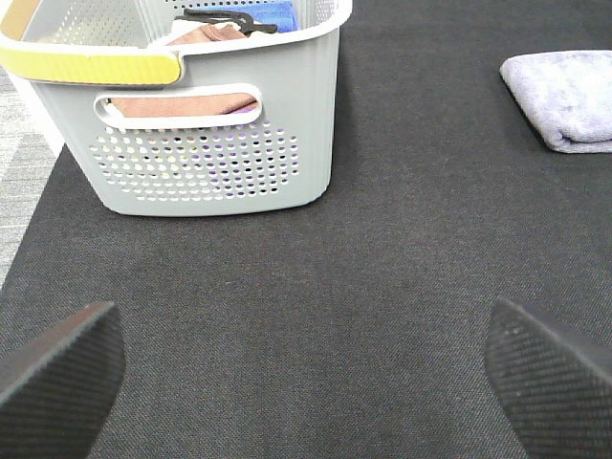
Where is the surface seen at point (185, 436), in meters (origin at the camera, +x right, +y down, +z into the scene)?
(-0.082, 0.156, 0.326)

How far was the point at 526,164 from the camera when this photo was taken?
477 millimetres

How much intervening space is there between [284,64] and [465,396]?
0.862 ft

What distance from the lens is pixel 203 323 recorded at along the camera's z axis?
1.246 ft

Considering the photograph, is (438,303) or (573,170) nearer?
(438,303)

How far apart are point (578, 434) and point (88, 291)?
0.40 meters

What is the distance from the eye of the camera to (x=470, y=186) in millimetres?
461

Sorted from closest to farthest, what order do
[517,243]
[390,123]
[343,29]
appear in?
1. [517,243]
2. [390,123]
3. [343,29]

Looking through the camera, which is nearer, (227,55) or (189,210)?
(227,55)

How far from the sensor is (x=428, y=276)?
0.40 meters

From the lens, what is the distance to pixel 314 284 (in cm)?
39.7

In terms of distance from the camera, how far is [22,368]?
0.08 metres

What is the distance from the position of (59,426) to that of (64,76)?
27.3 cm

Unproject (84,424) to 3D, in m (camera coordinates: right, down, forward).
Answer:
(-0.044, 0.043, 0.095)

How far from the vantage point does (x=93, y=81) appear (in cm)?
30.7

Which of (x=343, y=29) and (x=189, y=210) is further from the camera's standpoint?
(x=343, y=29)

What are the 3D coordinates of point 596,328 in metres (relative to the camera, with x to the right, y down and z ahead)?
(0.224, 0.092, 0.365)

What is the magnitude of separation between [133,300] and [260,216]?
0.435ft

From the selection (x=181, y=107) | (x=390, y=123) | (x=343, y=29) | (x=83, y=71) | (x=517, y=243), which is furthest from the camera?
(x=343, y=29)

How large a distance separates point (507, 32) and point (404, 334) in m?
0.46

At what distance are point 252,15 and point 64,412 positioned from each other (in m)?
0.56

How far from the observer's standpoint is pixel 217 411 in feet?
1.10

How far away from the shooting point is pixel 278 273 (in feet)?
1.33
